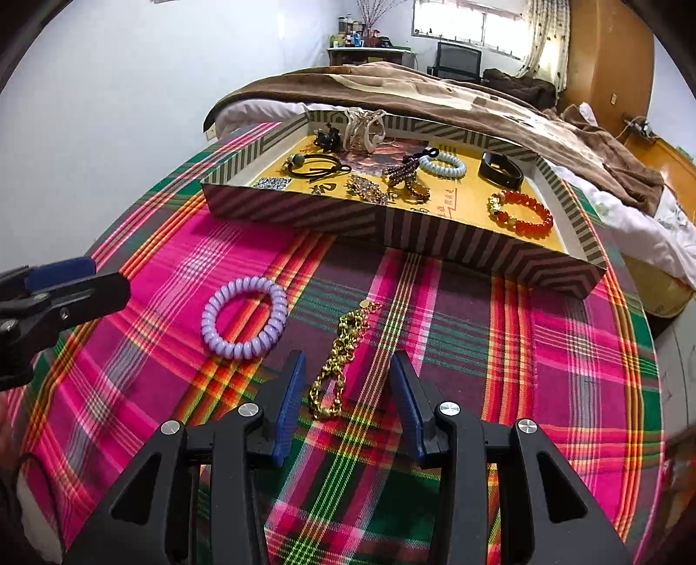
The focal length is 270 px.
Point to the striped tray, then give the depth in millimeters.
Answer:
[391,230], 165 millimeters

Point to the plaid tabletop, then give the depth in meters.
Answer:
(500, 347), 0.130 meters

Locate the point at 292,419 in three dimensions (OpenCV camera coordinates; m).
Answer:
(-0.019, 0.044, 0.084)

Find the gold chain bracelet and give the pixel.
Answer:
[337,360]

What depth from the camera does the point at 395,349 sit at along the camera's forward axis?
133mm

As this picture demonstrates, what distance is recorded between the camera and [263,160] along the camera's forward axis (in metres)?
0.257

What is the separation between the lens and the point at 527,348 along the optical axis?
12.8 centimetres

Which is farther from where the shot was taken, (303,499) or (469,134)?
(469,134)

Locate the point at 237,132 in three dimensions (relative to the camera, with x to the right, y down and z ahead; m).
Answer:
(-0.186, -0.274, 0.373)

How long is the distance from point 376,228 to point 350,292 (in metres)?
0.046

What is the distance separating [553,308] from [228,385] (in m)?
0.207

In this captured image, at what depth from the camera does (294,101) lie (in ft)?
2.002

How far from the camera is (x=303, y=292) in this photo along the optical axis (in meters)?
0.156

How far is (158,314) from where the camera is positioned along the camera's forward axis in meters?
0.145

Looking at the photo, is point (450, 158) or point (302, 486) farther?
point (450, 158)

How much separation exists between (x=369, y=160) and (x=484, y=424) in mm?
262

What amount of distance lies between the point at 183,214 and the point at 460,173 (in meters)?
0.277

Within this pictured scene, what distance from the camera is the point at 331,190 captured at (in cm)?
22.1

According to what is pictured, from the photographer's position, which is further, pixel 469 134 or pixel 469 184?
pixel 469 134

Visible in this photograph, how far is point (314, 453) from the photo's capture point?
0.101m
